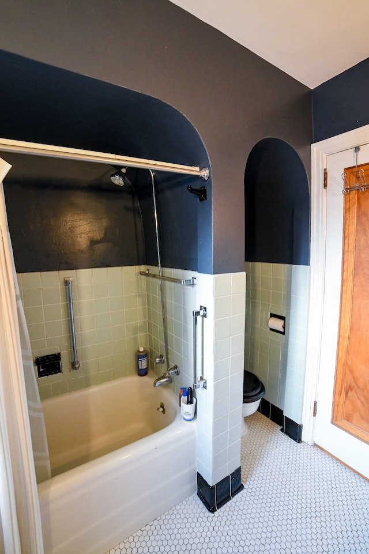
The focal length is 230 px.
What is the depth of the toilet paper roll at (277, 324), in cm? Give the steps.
Edges: (270, 317), (284, 333)
Physical size ≈ 16.2 cm
Size in pixels = √((284 − 270)² + (333 − 317)²) = 21 px
Depth = focal length × physical size ÷ size in pixels = 230 × 16.2 ÷ 21 = 177.4 cm
